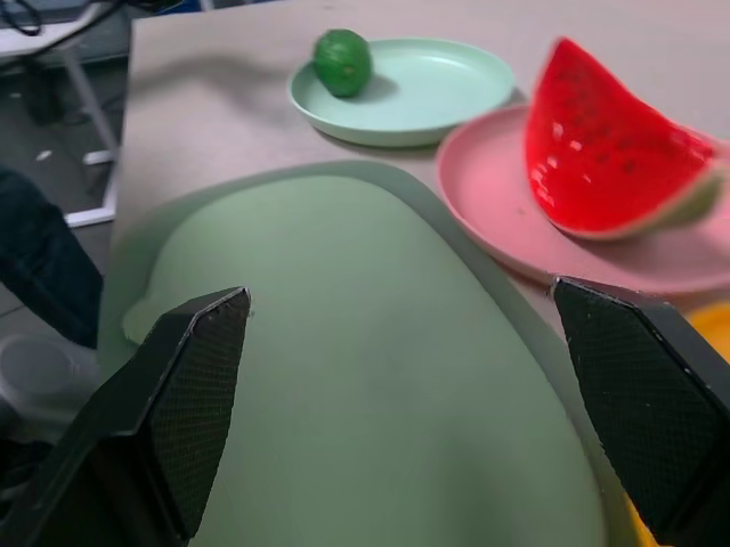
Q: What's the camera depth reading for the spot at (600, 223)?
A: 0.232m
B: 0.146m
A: A: 0.232m
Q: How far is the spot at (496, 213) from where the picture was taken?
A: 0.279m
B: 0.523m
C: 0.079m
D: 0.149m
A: A: 0.279m
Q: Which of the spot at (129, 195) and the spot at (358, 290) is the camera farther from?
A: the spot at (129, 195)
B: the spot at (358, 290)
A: A: the spot at (129, 195)
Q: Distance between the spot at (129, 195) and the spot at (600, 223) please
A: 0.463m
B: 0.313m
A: B: 0.313m
